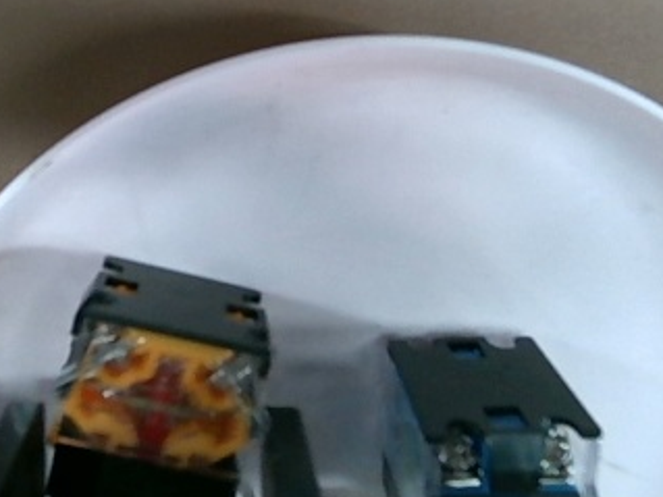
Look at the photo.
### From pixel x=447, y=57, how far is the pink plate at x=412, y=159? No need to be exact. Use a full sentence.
The real-world distance between pixel x=447, y=57 and the pink plate at x=412, y=159 is approximately 1 inch.

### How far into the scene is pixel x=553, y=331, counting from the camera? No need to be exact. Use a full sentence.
Relative to the camera, pixel x=553, y=331 sits at a depth of 7 inches.

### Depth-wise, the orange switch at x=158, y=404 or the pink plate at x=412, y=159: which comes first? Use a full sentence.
In the depth comparison of the orange switch at x=158, y=404 and the pink plate at x=412, y=159, the closer one is the orange switch.

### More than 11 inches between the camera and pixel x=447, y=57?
no

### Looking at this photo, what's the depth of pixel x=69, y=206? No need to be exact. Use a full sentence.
Pixel x=69, y=206 lies at roughly 6 inches from the camera.

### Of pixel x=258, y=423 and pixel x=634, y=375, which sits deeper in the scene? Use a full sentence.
Measured from the camera, the farther of pixel x=258, y=423 and pixel x=634, y=375 is pixel x=634, y=375.

